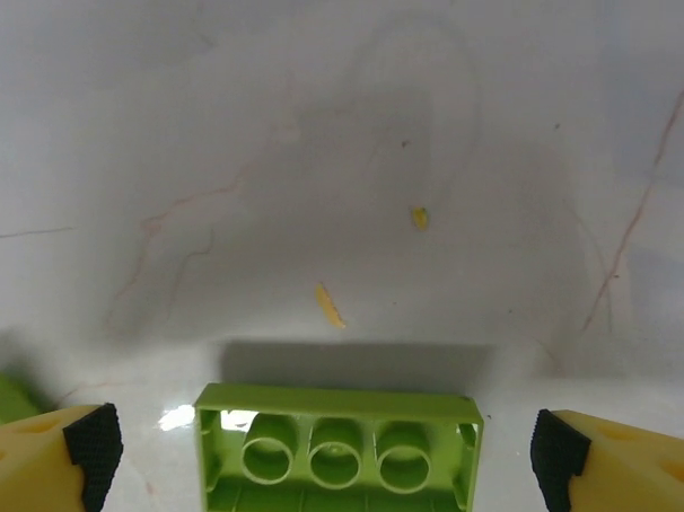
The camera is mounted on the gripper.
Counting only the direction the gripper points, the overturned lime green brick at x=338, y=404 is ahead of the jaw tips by 8 millimeters.
